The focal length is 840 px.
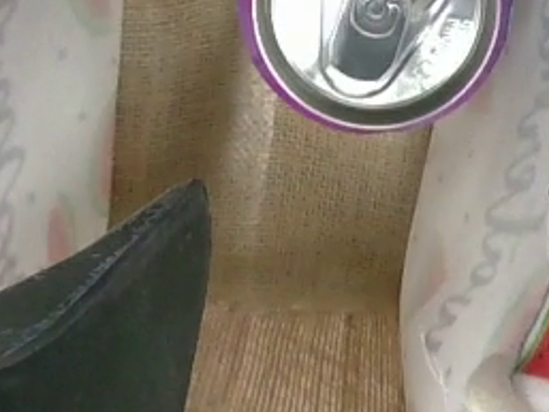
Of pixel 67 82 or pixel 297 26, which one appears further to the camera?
pixel 67 82

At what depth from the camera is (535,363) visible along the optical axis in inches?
7.15

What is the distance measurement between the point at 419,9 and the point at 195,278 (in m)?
0.078

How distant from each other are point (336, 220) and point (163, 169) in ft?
0.218

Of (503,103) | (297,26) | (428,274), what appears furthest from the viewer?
(428,274)

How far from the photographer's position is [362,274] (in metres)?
0.322

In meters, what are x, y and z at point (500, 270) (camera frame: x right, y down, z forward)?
(0.062, 0.018, 0.224)

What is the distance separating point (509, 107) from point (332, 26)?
0.083 m

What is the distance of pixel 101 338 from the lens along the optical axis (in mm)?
99

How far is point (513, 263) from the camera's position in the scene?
0.218m

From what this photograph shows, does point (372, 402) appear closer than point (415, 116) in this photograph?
No

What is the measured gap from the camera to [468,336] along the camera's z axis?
0.222 meters

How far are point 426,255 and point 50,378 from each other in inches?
8.25

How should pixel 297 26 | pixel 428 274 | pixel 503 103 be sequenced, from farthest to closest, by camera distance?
1. pixel 428 274
2. pixel 503 103
3. pixel 297 26

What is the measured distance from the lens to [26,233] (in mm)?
248

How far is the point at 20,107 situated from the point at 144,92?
6.9 cm

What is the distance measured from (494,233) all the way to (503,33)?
0.074m

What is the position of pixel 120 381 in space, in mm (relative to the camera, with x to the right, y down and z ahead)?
(-18, 21, 105)

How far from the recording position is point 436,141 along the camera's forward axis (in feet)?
0.966

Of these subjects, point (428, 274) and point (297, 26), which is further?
point (428, 274)

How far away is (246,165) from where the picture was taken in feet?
1.021

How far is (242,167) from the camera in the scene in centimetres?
31.2

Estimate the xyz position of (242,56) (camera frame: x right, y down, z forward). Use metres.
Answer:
(-0.011, -0.053, 0.297)
